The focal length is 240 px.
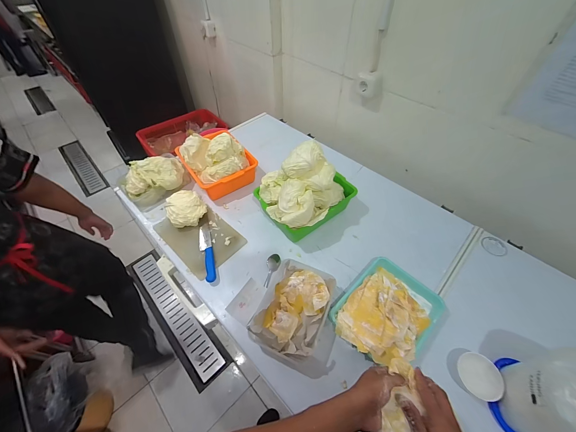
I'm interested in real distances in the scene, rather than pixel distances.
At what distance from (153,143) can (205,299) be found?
176.4cm

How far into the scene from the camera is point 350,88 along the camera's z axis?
1059 mm

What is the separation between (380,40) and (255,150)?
0.682 metres

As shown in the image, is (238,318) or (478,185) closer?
(238,318)

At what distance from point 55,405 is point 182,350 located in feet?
1.888

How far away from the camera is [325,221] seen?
87.7 cm

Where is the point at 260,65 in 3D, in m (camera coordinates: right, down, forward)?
(-0.154, -0.838, 1.353)

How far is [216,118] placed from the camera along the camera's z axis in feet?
7.229

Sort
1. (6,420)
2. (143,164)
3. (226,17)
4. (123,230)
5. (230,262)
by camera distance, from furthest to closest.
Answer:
(123,230) > (226,17) > (6,420) > (143,164) > (230,262)

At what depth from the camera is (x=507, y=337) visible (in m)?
0.612

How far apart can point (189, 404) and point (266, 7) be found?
6.711ft

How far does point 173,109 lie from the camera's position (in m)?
2.305

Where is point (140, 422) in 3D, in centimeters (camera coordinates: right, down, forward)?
(-78.6, 110.0, 129.2)

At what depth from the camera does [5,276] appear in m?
0.707

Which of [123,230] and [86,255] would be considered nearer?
[86,255]

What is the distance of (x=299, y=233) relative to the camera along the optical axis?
85.3 centimetres

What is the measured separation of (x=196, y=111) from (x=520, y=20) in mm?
2306

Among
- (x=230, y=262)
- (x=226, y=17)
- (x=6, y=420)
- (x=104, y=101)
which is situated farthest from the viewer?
(x=104, y=101)

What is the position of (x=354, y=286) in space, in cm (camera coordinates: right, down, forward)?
(18.6, 19.8, 68.1)

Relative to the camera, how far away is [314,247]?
0.826 meters

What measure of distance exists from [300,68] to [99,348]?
2.008 m

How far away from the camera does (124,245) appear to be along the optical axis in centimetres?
181.9

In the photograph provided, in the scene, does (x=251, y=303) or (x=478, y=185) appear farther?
(x=478, y=185)
